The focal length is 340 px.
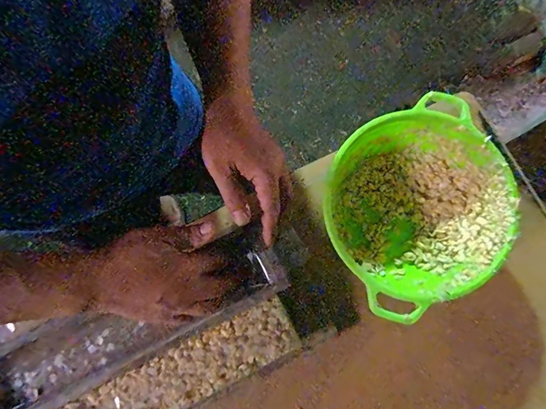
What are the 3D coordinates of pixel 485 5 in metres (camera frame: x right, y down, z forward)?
(1.064, -0.988, 1.641)

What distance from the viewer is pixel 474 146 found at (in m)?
0.378

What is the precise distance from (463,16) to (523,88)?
0.489 meters

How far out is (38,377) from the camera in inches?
16.08

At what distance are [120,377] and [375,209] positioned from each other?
1.181ft

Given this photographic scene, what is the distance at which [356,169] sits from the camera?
448 millimetres

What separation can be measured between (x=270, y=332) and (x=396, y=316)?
13.8 cm

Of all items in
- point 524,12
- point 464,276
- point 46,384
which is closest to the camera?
point 464,276

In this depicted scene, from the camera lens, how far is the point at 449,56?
6.076 feet

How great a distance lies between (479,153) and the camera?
377 millimetres

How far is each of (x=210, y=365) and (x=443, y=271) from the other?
0.970 ft

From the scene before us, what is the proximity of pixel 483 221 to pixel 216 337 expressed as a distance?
338mm

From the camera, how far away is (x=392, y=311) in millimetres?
350

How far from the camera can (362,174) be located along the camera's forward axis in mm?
448

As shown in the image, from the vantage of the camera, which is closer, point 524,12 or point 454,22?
point 524,12

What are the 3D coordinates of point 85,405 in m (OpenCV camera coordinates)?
(-0.198, 0.215, 0.368)

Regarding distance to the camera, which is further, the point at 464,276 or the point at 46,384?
the point at 46,384

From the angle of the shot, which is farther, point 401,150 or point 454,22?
point 454,22

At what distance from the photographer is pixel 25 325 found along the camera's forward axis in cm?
41.0

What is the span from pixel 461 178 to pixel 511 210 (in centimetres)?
7.7

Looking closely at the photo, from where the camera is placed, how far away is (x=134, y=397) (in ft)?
1.204

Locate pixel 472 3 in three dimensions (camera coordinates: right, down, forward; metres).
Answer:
(1.015, -1.019, 1.672)

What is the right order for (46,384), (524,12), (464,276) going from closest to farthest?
(464,276) → (46,384) → (524,12)
